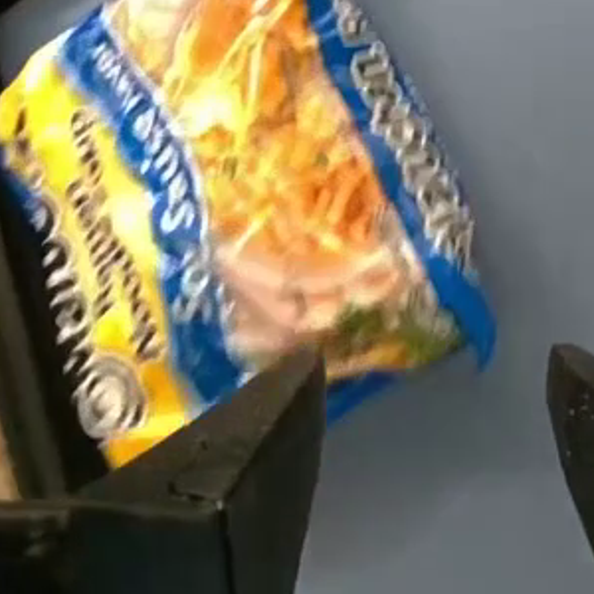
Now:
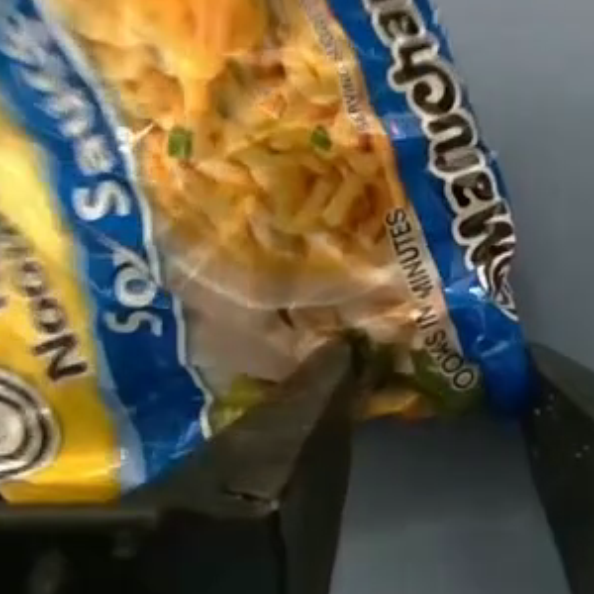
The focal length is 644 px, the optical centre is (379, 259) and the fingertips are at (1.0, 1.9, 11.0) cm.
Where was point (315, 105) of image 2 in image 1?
[318, 139]
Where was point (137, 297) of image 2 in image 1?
[195, 286]
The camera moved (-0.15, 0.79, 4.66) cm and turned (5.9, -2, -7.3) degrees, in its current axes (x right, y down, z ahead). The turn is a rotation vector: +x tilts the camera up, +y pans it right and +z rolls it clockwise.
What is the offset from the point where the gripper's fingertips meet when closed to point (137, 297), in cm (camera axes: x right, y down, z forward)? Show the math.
Same point in image 1: (195, 286)
Lens distortion: small
Corrected for the turn = (195, 286) rotated by (-5.9, 2, 7.3) degrees = (212, 330)
Disparity in x = 212 - 137 = 75 px
Pixels from centre = 212 - 379 = -167 px
Depth = (focal length * move right - pixels from centre * move ahead) / disparity = (644 * (-0.15) - (-167) * 4.66) / 75 = (-96.6 - (-778.22)) / 75 = 681.62 / 75 = 9.1 cm
Right of the camera = (x - centre x) * depth / focal length = (137 - 379) * 9.1 / 644 = -3.4 cm
Down from the camera = (y - centre y) * depth / focal length = (297 - 259) * 9.1 / 644 = 0.5 cm
From the fingertips = (right, down, depth) - fingertips = (-3.4, 0.5, 9.1) - (1.0, 1.9, 11.0) = (-4.4, -1.4, -1.9) cm
Between the fingers? no
